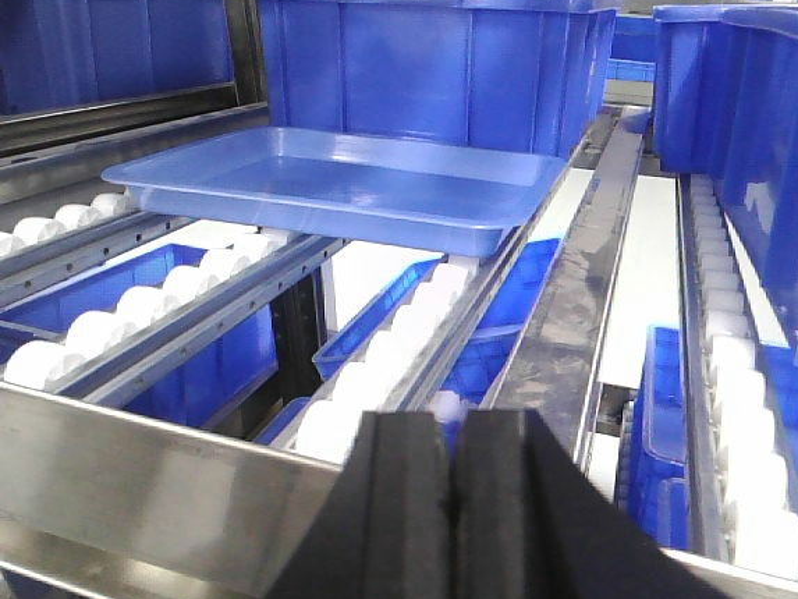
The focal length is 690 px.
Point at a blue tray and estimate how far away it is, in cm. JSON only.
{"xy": [432, 195], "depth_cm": 63.7}
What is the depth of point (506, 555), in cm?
8.0
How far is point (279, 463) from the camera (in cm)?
23.0
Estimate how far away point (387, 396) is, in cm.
33.2
